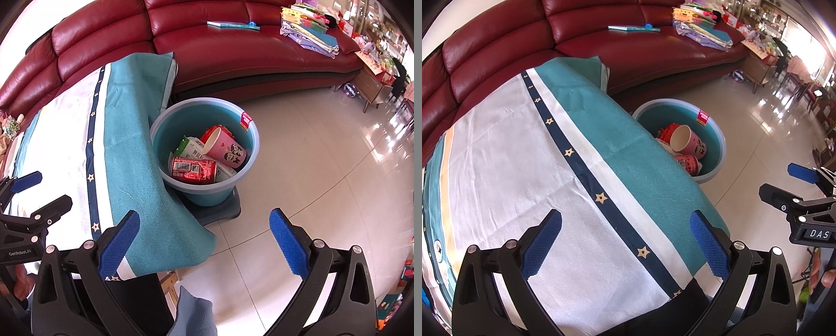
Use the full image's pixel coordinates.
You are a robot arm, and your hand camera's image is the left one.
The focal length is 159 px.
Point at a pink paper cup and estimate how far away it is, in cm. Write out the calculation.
Position in the image: (225, 151)
Opposite edges: (219, 162), (231, 137)
Span in pixels = √((231 - 219)² + (162 - 137)²) = 28 px
Actual span ≈ 6.2 cm
Depth = focal length · actual span / span in pixels = 159 · 6.2 / 28 = 35.2 cm
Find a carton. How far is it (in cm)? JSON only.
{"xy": [193, 148], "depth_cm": 39.3}
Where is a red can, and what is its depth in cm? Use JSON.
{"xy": [194, 169], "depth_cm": 32.1}
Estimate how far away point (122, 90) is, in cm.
32.6
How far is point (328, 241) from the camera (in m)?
0.545
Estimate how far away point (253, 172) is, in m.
0.736
